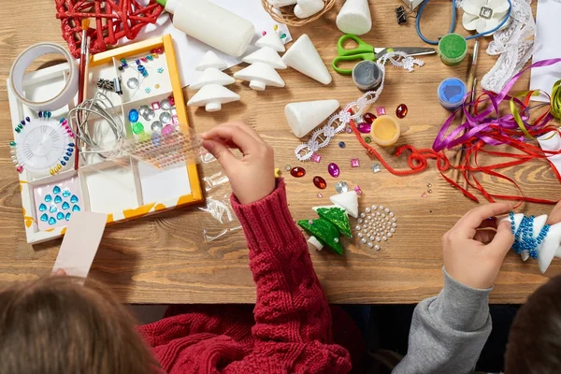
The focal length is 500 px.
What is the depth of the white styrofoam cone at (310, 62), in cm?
92.2
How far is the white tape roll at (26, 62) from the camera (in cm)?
97.9
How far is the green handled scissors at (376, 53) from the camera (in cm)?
92.4
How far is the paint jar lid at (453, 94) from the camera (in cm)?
88.1
